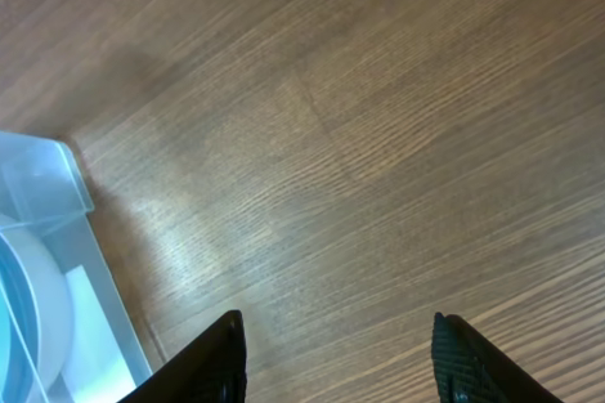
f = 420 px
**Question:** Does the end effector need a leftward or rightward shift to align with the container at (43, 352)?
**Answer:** left

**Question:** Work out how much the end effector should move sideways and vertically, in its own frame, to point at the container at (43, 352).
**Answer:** left: 22.5 cm and down: 17.0 cm

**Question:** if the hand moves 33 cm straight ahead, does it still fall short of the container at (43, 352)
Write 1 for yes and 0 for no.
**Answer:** 0

